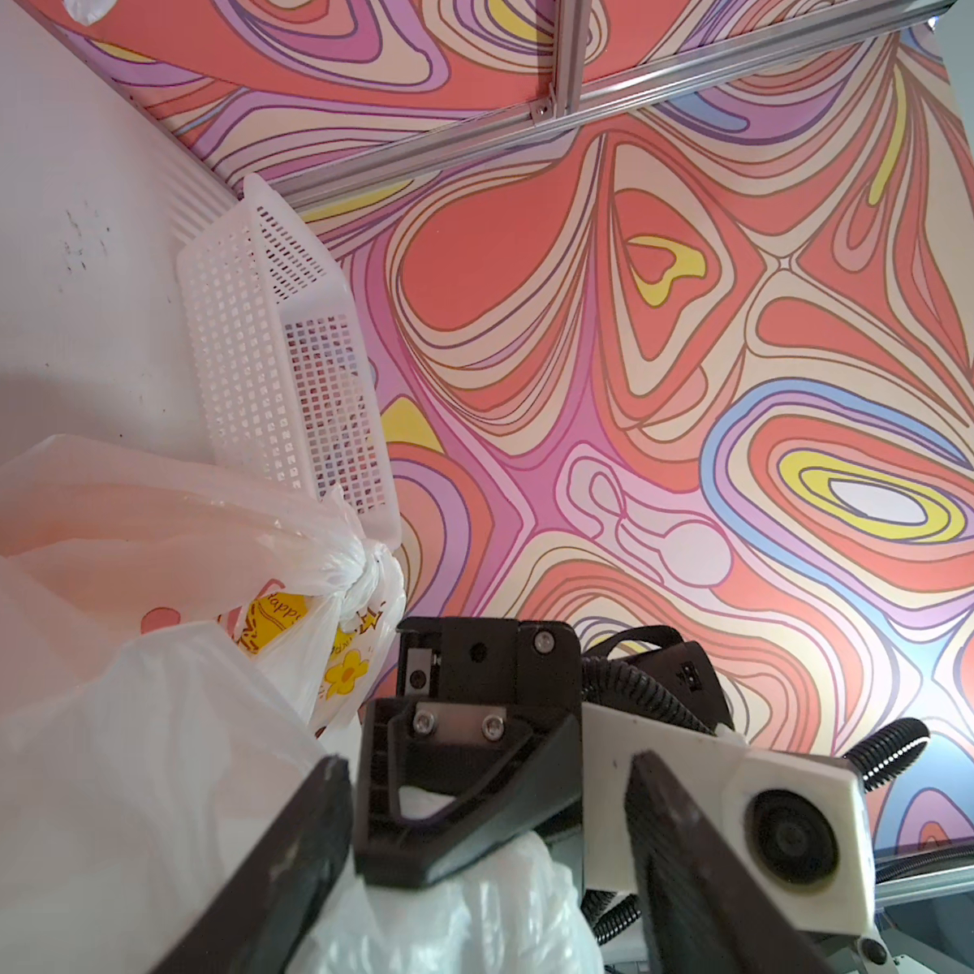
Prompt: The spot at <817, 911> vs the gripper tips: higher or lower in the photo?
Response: Lower.

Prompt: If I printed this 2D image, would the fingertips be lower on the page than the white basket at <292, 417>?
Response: Yep.

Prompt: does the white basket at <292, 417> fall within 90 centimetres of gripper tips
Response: Yep.

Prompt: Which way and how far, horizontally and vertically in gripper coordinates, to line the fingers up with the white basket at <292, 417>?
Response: Left by 17.3 centimetres and down by 8.6 centimetres.

